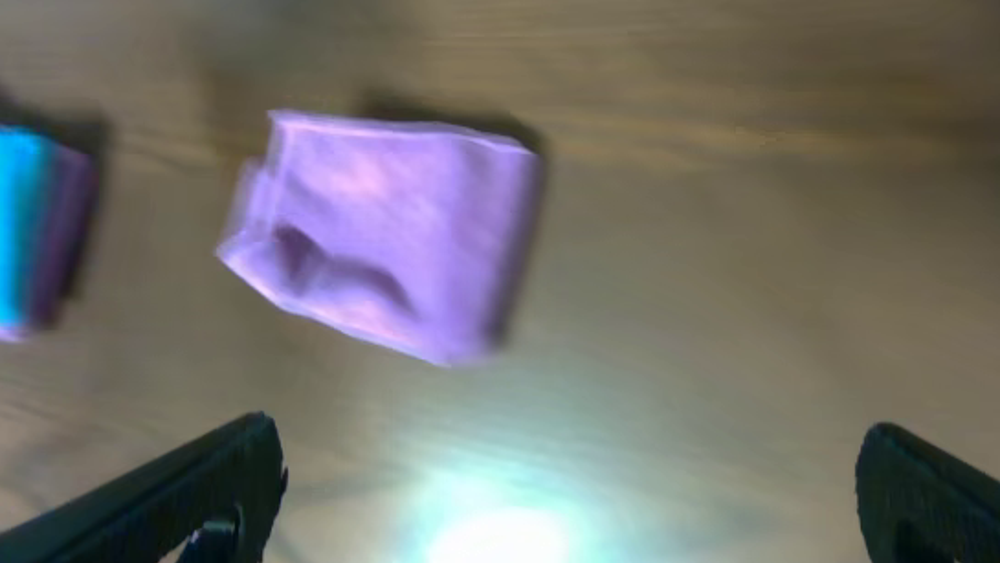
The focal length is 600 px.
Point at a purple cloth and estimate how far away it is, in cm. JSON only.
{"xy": [375, 241], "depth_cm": 32.4}
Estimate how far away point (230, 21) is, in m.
0.431
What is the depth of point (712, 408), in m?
0.306
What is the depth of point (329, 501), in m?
0.348
